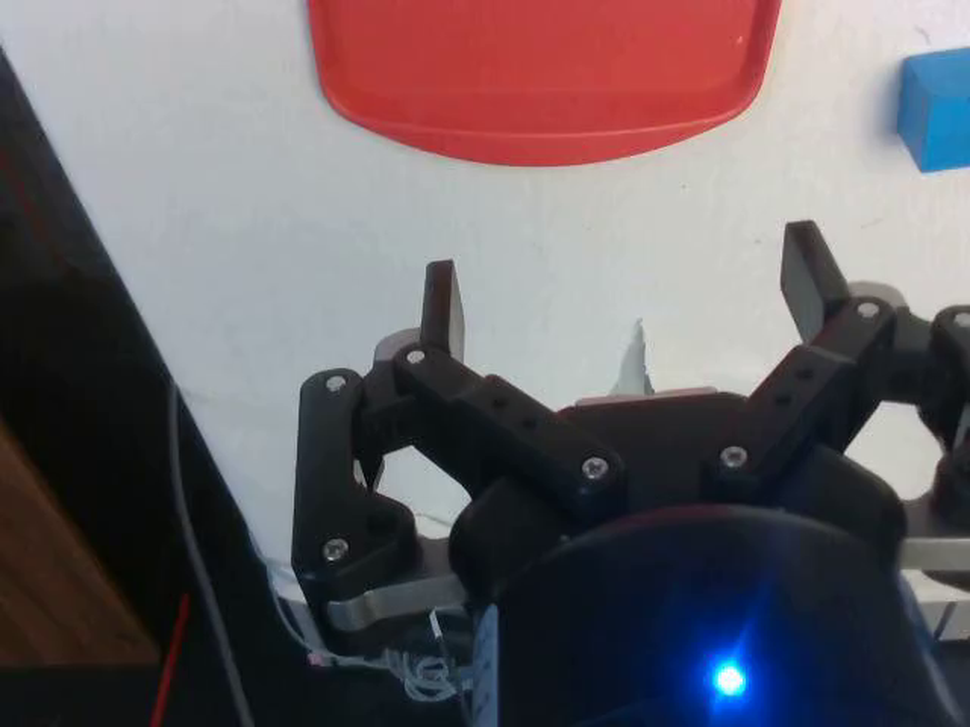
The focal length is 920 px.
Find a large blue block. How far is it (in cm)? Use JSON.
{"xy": [937, 108], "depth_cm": 50.8}
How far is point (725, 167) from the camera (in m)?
0.59
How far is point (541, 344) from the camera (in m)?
0.71
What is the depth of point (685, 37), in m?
0.53
